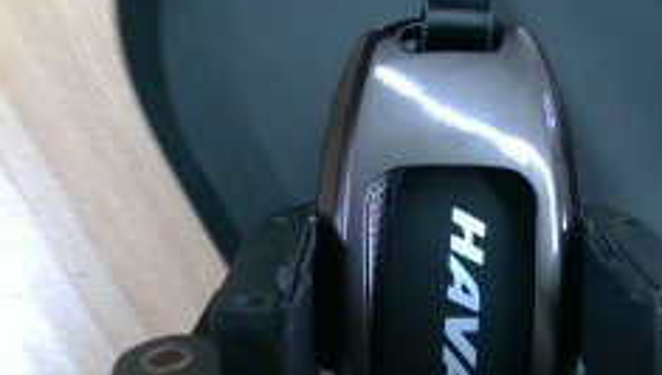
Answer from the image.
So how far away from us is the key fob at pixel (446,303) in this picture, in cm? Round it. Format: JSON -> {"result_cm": 8}
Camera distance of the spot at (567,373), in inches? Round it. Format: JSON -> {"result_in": 3}
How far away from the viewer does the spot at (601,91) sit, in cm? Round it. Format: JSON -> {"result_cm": 17}
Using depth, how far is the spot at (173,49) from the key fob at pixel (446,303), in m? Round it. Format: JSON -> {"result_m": 0.12}
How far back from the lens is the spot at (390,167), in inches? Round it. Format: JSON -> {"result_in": 3}
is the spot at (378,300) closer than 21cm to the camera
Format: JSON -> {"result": true}
